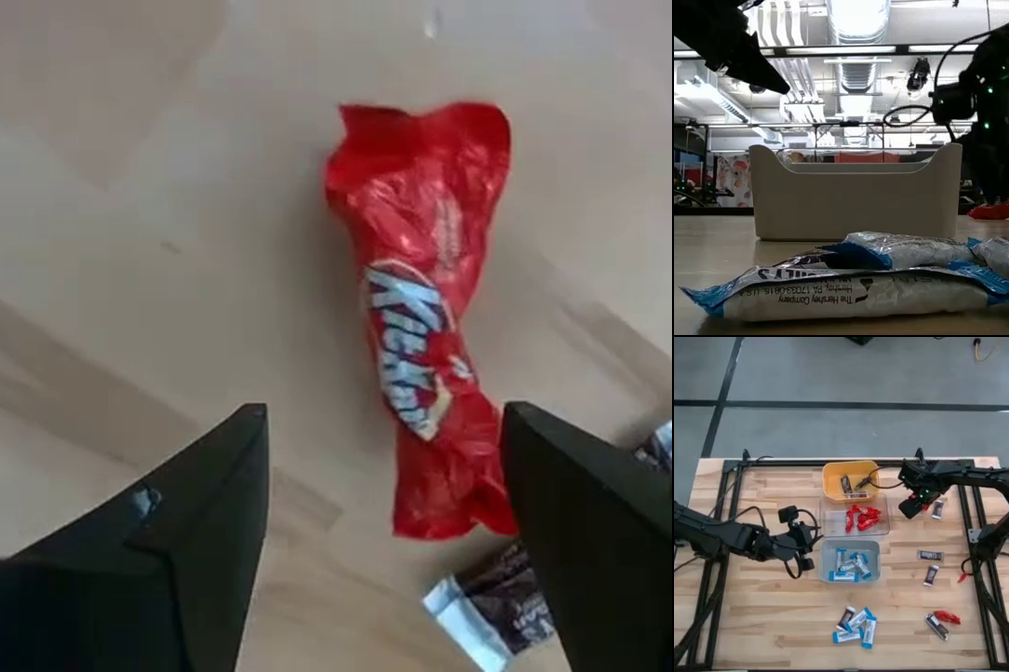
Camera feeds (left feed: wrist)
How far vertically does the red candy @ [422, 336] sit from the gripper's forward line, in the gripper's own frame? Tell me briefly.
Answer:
You need 0.017m up.
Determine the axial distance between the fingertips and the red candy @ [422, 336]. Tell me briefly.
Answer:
About 0.006m, forward only.
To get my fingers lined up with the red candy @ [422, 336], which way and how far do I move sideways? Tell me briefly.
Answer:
It's 0.004m right.
